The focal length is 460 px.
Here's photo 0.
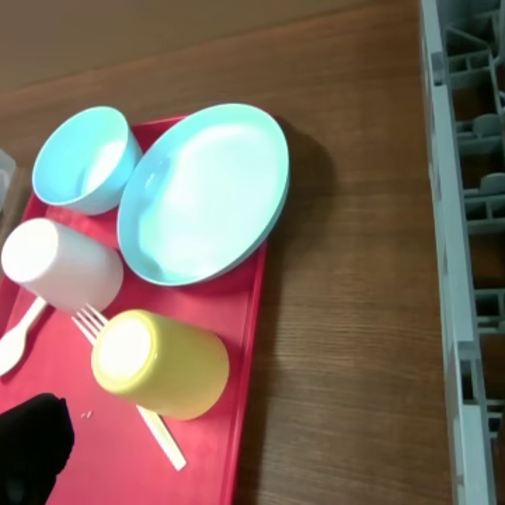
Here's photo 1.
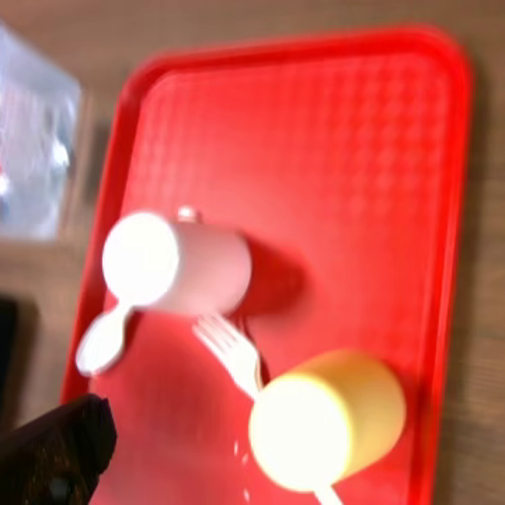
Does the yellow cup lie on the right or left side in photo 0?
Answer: left
